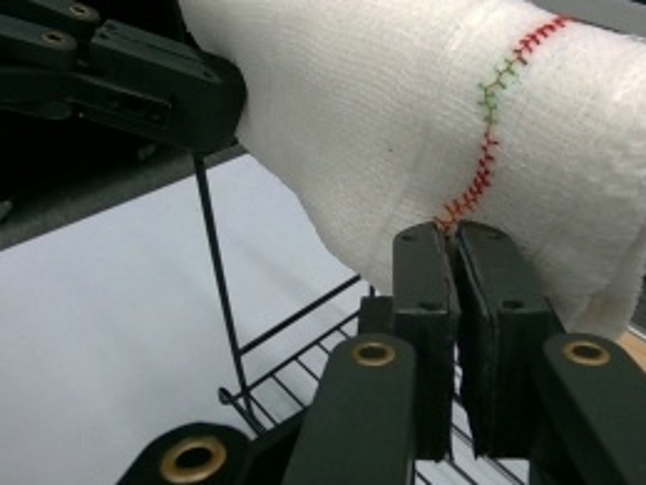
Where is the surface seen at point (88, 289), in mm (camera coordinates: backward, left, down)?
(-444, 177, 36)

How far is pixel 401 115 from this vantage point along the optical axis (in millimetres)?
121

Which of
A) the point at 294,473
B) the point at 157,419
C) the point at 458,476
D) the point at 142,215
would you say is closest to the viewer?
the point at 294,473

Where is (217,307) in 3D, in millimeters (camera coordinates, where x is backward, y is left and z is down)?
(-424, 77, 48)

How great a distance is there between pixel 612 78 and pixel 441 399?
0.066 meters

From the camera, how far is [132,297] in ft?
1.430

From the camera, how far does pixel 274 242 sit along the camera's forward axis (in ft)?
1.569

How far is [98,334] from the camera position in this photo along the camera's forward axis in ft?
1.343

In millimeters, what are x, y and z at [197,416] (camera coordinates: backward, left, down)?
(-355, 76, 109)

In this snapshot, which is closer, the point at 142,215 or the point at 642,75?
the point at 642,75

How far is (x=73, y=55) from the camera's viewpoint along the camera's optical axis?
5.59 inches

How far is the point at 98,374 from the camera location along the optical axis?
0.383 m

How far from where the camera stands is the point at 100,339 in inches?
16.01

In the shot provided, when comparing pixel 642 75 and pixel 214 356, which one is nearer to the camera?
pixel 642 75

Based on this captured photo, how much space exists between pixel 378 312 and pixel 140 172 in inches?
69.60

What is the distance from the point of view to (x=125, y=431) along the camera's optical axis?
13.79 inches

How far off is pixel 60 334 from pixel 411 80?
370mm

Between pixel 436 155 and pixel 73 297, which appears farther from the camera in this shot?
pixel 73 297

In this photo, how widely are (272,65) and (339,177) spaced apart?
0.036 meters

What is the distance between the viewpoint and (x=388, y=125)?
12.5 cm

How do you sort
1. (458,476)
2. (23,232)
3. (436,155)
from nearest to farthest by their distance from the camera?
(436,155) < (458,476) < (23,232)

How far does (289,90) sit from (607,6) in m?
1.294

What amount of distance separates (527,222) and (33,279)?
44.3 cm
